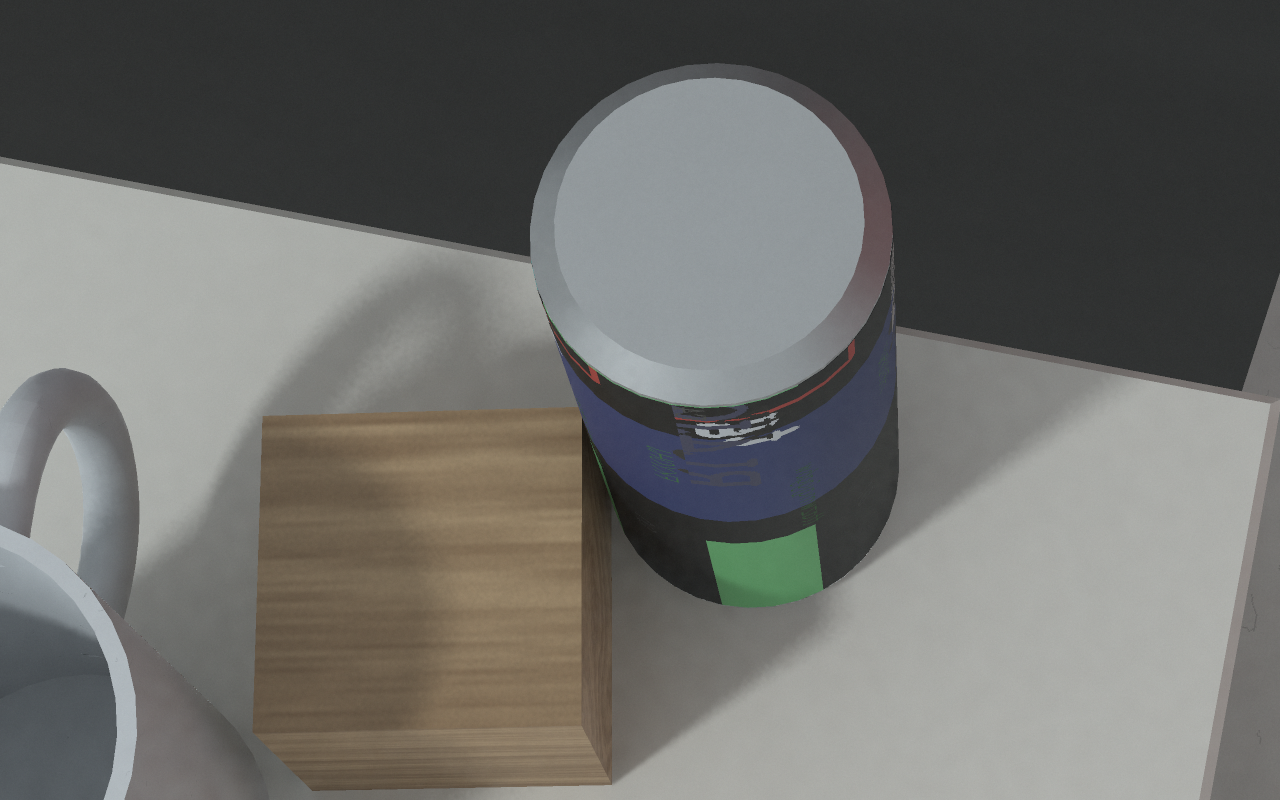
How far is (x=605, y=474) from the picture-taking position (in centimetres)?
54.4

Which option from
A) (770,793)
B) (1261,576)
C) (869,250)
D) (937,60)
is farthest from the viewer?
(1261,576)

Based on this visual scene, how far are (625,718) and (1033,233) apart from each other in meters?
0.402

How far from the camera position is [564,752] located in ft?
1.795

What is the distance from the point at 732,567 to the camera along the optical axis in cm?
55.1

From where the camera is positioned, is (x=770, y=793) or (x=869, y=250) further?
(x=770, y=793)

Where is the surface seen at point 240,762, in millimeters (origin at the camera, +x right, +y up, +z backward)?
(-70, -63, -560)

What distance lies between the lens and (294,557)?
53.7 cm

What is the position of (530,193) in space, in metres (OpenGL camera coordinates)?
(-0.035, 0.065, -1.018)

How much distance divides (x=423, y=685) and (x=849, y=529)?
0.080m

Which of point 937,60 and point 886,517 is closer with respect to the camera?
point 886,517

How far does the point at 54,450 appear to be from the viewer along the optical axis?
1.983 ft

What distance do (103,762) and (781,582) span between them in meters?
0.128

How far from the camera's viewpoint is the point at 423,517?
1.764 ft

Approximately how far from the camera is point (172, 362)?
608mm

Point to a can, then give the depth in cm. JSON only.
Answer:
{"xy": [728, 326], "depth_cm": 45.9}

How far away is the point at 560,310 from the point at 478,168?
0.546 m

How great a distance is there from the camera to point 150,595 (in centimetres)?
59.4
